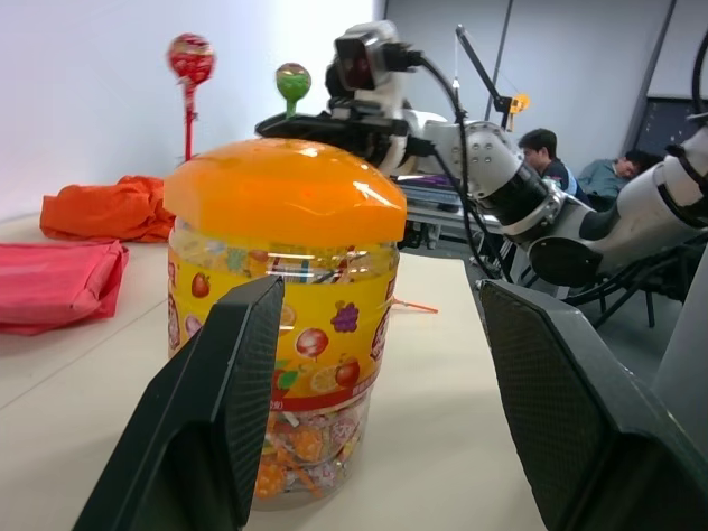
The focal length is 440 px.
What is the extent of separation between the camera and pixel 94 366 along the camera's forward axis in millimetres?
390

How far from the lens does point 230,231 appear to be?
196 mm

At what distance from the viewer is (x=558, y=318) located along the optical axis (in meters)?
0.07

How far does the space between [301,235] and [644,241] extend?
32.0cm

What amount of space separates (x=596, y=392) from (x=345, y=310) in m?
0.16

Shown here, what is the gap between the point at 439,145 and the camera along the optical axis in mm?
384

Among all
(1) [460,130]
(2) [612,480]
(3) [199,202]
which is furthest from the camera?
(1) [460,130]

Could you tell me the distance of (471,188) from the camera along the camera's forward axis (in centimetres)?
40.2

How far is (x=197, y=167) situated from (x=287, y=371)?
0.350ft

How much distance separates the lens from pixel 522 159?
1.316 ft

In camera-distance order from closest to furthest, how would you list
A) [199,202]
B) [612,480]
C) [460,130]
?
1. [612,480]
2. [199,202]
3. [460,130]

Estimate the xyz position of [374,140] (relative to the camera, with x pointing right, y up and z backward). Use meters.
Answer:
(0.016, 0.094, -0.334)

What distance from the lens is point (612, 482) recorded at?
6.0cm

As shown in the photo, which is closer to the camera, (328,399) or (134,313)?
(328,399)

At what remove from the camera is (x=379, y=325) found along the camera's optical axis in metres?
0.24

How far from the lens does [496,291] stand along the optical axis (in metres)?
0.10

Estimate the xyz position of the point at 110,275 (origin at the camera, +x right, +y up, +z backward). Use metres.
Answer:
(-0.282, -0.011, -0.508)

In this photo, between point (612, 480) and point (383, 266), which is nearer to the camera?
point (612, 480)

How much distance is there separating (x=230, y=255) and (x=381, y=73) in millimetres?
192

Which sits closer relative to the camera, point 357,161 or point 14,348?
point 357,161

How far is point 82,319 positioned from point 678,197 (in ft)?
1.84

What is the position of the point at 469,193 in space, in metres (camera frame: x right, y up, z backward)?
(0.106, 0.066, -0.406)

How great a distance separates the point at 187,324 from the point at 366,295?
9.1 centimetres
